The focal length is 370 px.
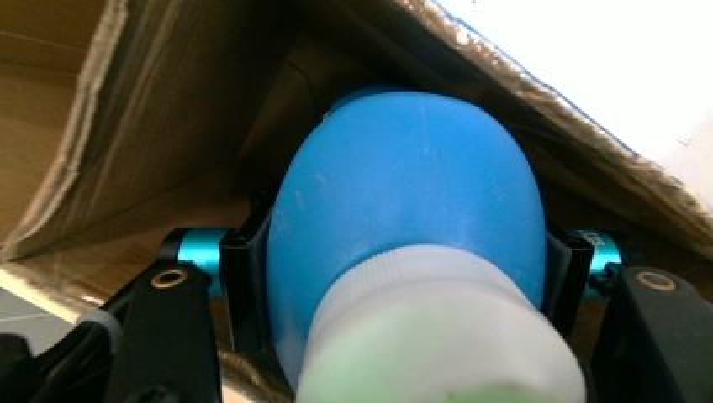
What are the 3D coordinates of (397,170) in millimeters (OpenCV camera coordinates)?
(9, -7, 78)

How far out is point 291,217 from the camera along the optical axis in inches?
3.28

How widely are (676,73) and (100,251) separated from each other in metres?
0.302

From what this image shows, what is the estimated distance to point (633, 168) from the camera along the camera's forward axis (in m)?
0.079

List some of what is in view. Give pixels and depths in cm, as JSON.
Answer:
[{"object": "brown inner walls", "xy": [169, 108], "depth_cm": 10.9}, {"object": "white cap", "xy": [438, 334], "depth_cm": 5.2}, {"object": "bottle", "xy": [404, 183], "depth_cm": 7.7}]

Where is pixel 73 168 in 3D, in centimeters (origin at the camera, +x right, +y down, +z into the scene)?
(-6.2, -0.7, 8.0)

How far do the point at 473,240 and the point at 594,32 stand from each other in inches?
8.26

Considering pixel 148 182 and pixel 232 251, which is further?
pixel 148 182

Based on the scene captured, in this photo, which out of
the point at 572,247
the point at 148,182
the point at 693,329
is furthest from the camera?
the point at 148,182

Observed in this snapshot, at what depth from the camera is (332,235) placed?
3.06 inches

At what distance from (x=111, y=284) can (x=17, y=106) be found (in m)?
0.116

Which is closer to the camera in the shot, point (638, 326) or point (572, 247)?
point (638, 326)

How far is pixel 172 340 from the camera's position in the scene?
2.37 inches

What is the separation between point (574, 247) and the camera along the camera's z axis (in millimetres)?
87

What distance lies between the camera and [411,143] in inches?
3.11

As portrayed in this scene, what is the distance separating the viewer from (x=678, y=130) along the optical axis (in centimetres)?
22.6

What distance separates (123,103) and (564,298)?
0.377 ft

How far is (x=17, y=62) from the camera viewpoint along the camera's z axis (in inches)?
6.61
